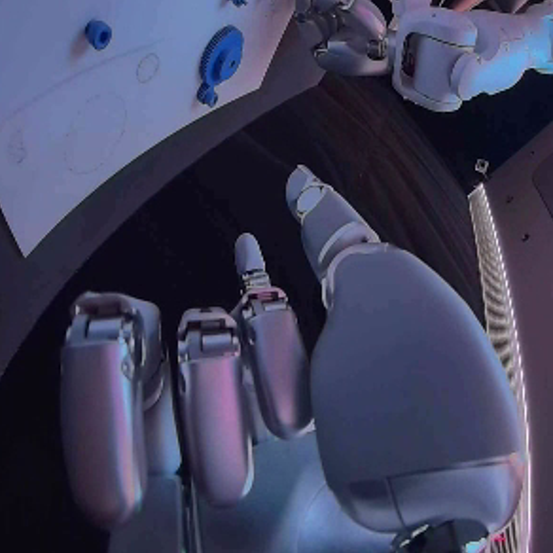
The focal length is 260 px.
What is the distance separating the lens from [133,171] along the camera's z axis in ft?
0.902

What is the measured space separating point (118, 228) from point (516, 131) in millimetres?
3427

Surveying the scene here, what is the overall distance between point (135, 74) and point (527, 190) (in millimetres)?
2843

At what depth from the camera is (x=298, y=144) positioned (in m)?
0.963

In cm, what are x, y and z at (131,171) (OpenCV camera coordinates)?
(-17.4, -9.8, 27.1)

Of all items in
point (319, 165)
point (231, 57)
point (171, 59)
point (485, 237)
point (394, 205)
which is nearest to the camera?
point (171, 59)

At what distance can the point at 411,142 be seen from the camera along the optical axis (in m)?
1.913

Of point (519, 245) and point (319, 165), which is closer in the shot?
point (319, 165)

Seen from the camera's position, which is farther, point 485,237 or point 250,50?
point 485,237

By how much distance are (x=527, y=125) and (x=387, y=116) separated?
73.38 inches

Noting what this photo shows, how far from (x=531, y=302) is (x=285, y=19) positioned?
1.945 meters

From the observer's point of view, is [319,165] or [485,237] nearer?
[319,165]

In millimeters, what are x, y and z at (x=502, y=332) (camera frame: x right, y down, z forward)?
(1531, 308, 1271)

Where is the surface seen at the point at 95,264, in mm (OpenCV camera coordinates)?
(-230, -13, 284)

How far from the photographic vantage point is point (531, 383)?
927 millimetres

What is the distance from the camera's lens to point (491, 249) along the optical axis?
1723 millimetres

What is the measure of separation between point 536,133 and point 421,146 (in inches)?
62.33

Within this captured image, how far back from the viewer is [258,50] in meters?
0.315

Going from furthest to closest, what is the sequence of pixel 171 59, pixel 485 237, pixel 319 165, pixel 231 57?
pixel 485 237
pixel 319 165
pixel 231 57
pixel 171 59

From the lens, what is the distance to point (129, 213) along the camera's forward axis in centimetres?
31.5

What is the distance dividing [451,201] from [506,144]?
1.084 meters

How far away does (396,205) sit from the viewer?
4.156 feet

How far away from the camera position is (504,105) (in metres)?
1.784
